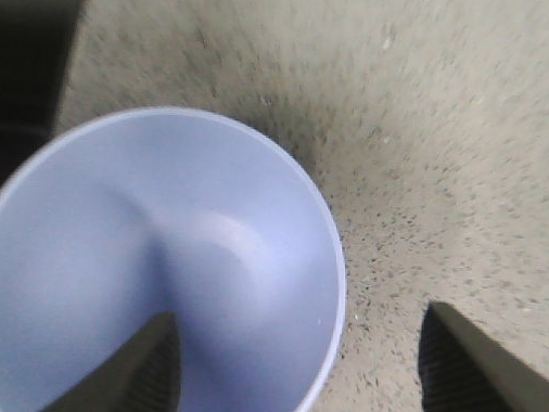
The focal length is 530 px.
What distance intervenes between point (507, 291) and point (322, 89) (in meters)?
0.15

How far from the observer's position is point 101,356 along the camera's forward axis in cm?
24.3

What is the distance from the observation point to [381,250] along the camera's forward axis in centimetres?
27.4

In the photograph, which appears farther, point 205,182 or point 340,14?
point 340,14

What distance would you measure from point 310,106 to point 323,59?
1.22 inches

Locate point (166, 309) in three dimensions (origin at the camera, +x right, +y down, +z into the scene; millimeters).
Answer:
(-53, 51, 266)

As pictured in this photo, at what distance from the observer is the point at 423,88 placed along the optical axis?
0.971 ft

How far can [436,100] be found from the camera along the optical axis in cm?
29.4

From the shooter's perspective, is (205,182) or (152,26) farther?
(152,26)

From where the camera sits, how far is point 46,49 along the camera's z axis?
0.32 m

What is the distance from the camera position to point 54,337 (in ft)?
0.77

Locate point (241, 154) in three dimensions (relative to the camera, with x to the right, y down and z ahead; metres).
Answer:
(-0.014, -0.023, 0.234)

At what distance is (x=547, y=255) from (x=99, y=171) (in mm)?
222

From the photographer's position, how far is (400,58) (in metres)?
0.30

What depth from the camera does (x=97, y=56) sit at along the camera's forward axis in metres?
0.32

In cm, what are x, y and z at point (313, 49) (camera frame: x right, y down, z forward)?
(2.2, -9.1, 30.8)

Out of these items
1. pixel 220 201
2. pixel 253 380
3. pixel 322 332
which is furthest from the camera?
pixel 220 201

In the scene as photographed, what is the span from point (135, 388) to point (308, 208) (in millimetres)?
139

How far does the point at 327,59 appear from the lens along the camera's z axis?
1.004 ft

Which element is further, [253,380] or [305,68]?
[305,68]

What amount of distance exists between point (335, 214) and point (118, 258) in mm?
112

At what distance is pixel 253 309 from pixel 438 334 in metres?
0.17

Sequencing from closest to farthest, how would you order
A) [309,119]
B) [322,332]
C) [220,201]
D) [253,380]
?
1. [322,332]
2. [253,380]
3. [220,201]
4. [309,119]
